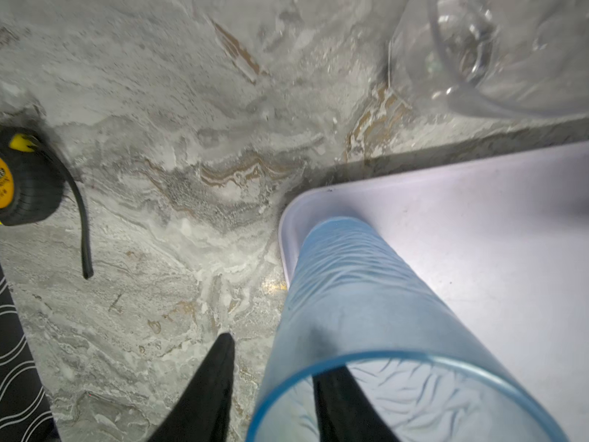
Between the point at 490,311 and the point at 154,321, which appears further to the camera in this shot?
the point at 154,321

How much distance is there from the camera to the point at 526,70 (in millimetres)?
163

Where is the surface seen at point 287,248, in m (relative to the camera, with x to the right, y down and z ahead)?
(-0.007, 0.020, 0.205)

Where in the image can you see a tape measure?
(2, 188)

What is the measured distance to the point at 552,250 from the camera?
19.0 centimetres

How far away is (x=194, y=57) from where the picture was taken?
17.5 centimetres

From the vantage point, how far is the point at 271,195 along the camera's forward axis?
0.197 meters

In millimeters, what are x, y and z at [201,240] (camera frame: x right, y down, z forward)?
(-83, 16, 213)

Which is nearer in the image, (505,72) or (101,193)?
(505,72)

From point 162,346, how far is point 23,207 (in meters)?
0.167

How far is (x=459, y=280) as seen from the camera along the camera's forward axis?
20.1 cm

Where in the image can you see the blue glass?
[366, 287]

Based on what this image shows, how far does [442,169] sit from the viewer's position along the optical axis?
0.574 feet

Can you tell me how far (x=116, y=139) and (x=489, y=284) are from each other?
31.5cm

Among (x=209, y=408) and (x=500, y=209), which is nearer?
(x=209, y=408)

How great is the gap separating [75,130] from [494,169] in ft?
1.076

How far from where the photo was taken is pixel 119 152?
0.651 feet

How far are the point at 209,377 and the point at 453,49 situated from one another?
0.214 m

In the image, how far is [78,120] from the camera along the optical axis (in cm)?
19.4
